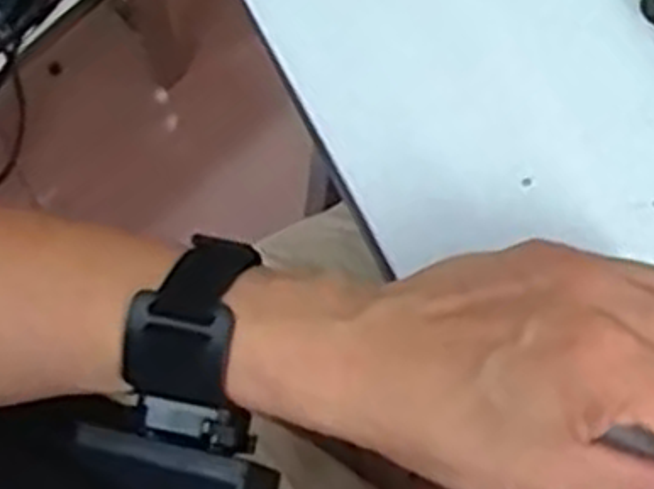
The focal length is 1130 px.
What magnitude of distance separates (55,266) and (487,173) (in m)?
0.163

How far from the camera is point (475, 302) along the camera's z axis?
370 millimetres

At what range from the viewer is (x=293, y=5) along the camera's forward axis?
43.5 cm

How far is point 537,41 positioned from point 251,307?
158mm

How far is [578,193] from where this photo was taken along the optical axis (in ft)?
1.402

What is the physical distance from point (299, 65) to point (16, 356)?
152 millimetres

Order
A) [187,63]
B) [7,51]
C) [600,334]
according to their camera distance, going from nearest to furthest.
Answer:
[600,334], [7,51], [187,63]

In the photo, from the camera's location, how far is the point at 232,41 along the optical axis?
48.46 inches

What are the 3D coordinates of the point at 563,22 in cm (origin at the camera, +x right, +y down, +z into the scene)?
(9.2, -8.7, 44.0)

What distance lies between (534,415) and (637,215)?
109 mm

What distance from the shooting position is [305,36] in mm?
434

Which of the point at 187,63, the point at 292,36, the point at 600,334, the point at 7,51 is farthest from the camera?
the point at 187,63

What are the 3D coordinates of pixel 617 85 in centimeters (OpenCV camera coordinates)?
(11.1, -6.1, 43.6)

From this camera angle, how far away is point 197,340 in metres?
0.374

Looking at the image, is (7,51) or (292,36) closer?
(292,36)

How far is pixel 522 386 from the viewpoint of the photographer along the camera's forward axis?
34.9cm

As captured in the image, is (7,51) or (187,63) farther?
(187,63)

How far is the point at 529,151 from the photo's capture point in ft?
1.414

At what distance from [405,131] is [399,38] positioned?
3.7cm

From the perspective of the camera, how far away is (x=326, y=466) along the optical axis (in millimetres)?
560

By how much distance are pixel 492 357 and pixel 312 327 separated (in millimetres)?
60

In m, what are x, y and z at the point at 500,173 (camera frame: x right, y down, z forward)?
(0.065, -0.027, 0.429)

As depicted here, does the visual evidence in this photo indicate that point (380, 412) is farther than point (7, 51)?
No
